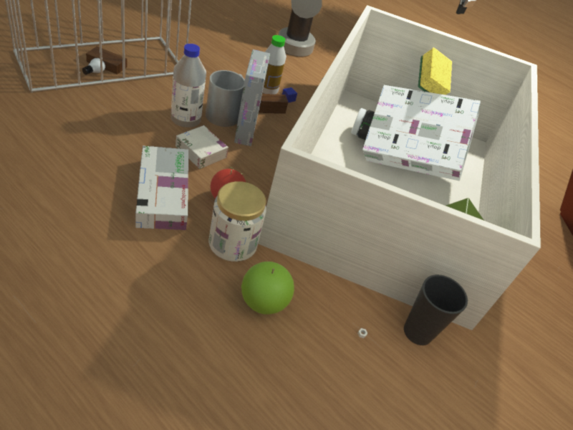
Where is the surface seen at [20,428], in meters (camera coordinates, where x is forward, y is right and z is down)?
(0.669, -0.331, 0.265)

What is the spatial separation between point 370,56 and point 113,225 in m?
0.737

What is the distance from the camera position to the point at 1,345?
2.417ft

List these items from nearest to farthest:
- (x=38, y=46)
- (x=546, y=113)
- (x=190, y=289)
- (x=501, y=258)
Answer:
(x=501, y=258) → (x=190, y=289) → (x=38, y=46) → (x=546, y=113)

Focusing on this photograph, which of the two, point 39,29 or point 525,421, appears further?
point 39,29

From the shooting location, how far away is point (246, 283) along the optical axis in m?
0.824

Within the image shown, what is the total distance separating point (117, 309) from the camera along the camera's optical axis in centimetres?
81.1

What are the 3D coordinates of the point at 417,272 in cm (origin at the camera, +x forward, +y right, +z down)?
(87.6, 21.4, 9.4)

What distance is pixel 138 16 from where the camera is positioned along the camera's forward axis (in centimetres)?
142.2

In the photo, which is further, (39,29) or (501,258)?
(39,29)

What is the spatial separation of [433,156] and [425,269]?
1.010 ft

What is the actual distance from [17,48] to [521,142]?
1.050 m

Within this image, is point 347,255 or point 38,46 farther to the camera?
point 38,46

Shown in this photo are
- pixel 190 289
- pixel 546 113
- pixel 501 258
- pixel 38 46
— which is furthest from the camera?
pixel 546 113

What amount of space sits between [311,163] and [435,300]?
30.6 centimetres

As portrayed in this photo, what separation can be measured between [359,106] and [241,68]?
312 mm

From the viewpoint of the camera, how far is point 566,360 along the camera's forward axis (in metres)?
0.918

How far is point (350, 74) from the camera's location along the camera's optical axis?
1.336 meters

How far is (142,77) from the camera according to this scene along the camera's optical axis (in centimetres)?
122.5

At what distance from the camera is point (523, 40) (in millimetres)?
1832

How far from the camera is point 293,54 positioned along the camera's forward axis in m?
1.435

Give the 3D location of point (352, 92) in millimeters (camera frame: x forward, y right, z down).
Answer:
(1368, 167, -311)

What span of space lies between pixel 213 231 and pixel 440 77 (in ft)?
1.923
